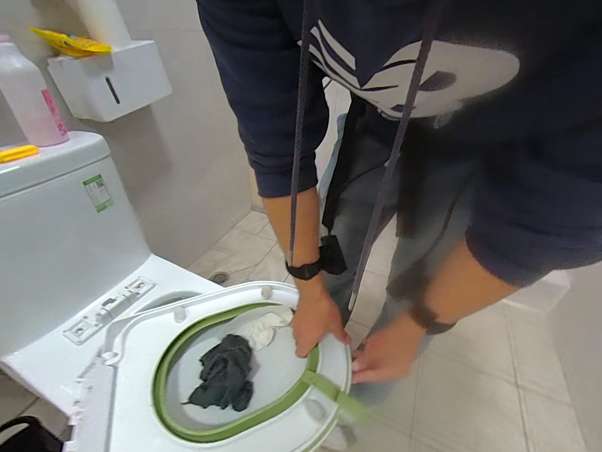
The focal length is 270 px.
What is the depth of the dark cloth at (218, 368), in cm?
50.1
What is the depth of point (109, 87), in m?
0.66
